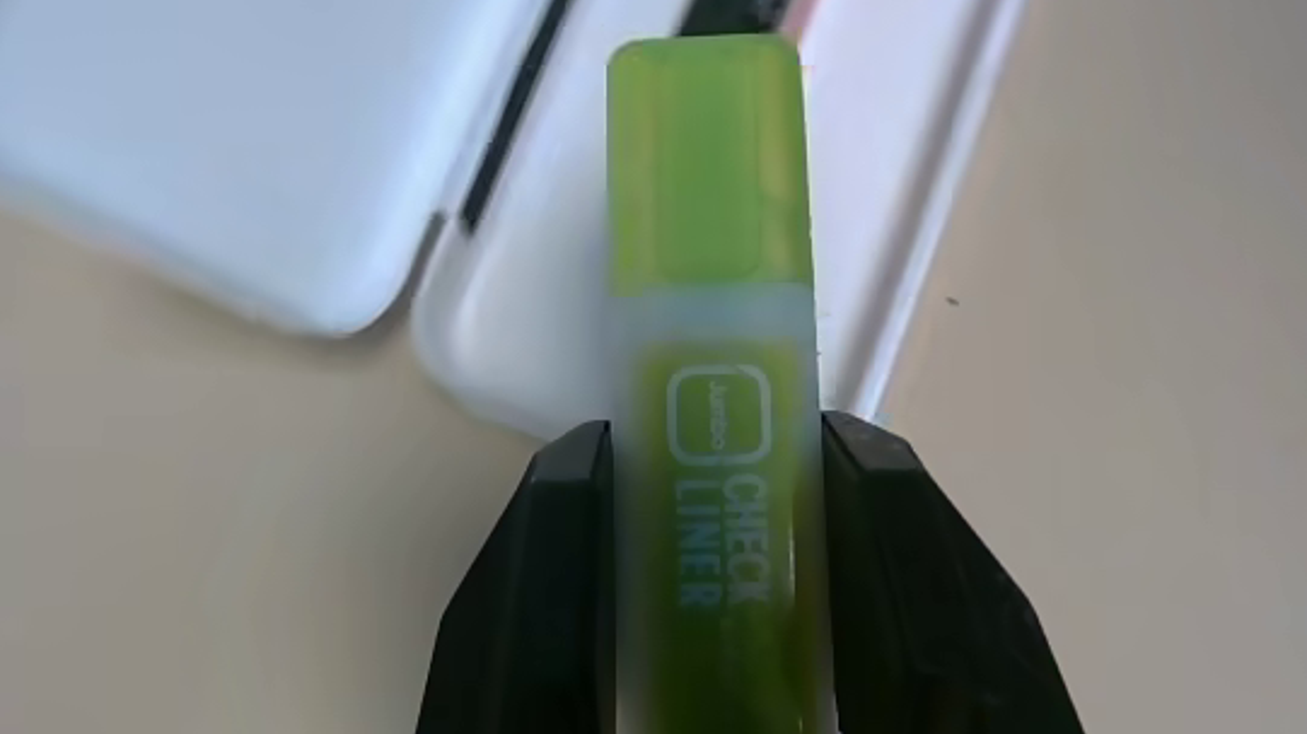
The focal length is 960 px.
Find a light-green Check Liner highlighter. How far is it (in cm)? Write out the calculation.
Pixel: (725, 713)
Edge pixels: (615, 436), (818, 433)
Span in pixels = √((818 - 615)² + (436 - 433)²) = 203 px
Physical span ≈ 2.3 cm
Depth = focal length · physical span / span in pixels = 960 · 2.3 / 203 = 10.9 cm
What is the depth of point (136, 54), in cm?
13.5
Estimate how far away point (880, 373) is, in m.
0.177
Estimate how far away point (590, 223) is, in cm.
18.8
